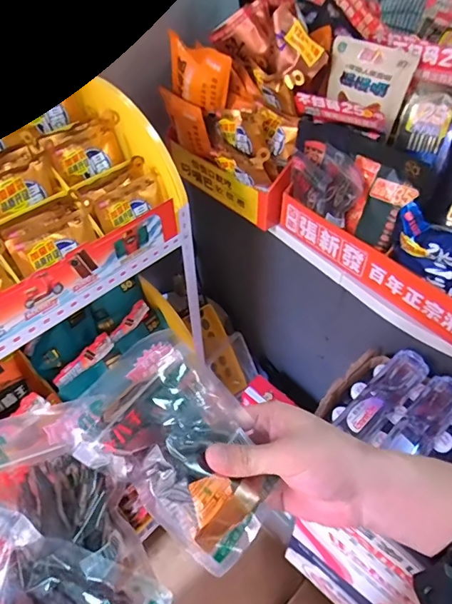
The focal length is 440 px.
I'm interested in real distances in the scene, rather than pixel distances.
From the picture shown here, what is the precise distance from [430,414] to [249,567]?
0.88 m

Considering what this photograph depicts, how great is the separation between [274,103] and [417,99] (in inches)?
9.15

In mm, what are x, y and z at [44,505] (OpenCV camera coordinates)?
(-127, 142, 308)

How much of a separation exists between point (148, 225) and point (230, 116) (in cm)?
27.4

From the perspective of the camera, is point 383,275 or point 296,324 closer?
point 383,275

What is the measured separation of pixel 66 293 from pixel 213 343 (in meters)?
0.61

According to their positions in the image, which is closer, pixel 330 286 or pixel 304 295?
pixel 330 286

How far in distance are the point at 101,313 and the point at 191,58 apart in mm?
557

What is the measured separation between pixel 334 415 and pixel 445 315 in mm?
243

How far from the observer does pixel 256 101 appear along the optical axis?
2.671 feet

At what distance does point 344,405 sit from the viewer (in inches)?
30.84

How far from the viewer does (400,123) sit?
2.367 feet

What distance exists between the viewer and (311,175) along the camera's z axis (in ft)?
2.59

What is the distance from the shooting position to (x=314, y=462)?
31.6cm

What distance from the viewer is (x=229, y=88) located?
860 millimetres

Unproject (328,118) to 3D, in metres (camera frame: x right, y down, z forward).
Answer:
(0.174, -0.311, 0.749)

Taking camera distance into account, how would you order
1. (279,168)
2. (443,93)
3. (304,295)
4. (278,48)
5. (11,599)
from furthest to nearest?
1. (304,295)
2. (279,168)
3. (278,48)
4. (443,93)
5. (11,599)

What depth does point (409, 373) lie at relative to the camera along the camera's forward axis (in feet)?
2.57

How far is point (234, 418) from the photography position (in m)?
0.36

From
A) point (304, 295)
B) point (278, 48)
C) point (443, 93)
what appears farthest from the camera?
point (304, 295)

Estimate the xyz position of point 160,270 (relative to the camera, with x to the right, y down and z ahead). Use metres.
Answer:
(-0.190, -0.091, 1.267)

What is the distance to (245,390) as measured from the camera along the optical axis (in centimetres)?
110.5

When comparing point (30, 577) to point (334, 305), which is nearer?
point (30, 577)
